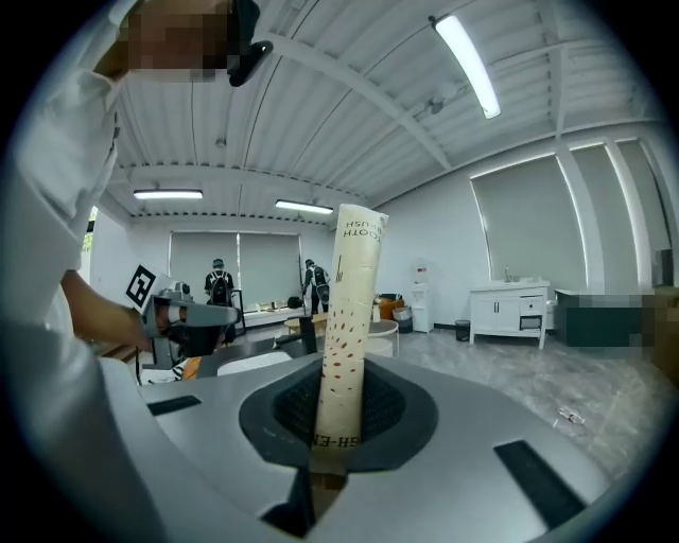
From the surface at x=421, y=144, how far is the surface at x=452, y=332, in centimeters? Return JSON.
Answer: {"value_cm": 306}
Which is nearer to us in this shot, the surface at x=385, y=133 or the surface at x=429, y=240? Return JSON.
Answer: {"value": "surface at x=385, y=133"}
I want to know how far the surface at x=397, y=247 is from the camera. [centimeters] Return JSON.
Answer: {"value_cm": 335}
